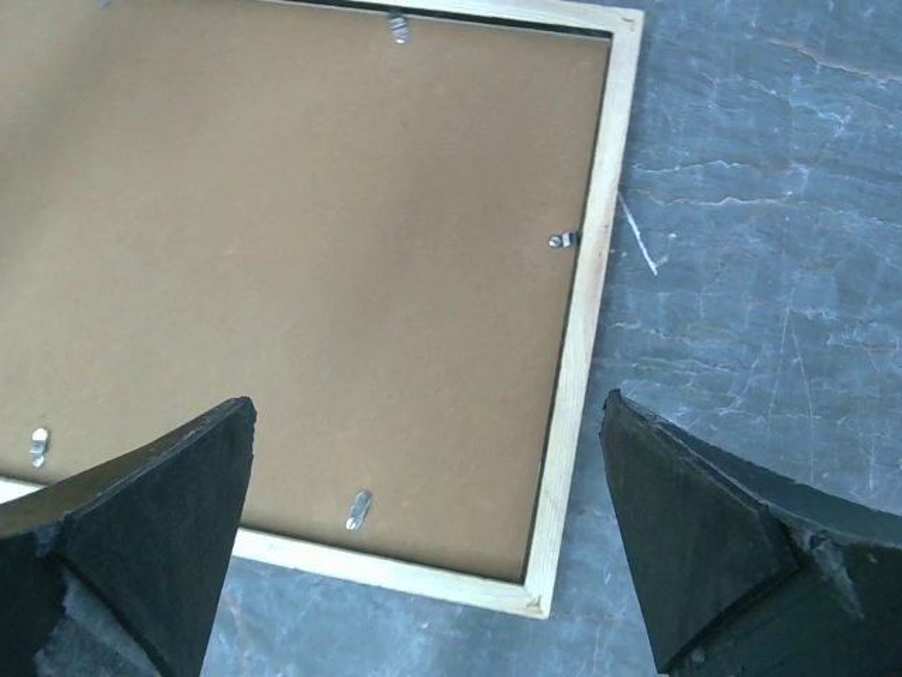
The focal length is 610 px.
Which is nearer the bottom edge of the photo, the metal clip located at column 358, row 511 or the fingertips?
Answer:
The metal clip located at column 358, row 511 is closer to the bottom edge than the fingertips.
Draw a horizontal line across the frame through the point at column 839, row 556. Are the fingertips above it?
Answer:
Yes.
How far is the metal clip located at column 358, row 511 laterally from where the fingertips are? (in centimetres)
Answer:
I'd say 4.1 cm to the left.
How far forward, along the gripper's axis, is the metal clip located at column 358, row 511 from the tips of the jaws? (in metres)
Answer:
About 0.064 m, forward only.
